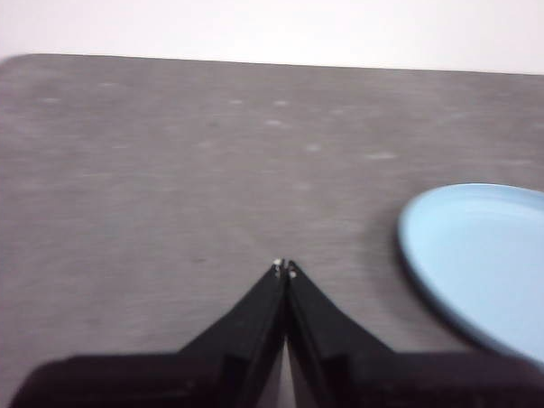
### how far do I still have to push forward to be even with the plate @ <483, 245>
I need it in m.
0.187 m

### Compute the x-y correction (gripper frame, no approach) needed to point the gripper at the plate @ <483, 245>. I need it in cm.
Right 16.3 cm / down 8.9 cm

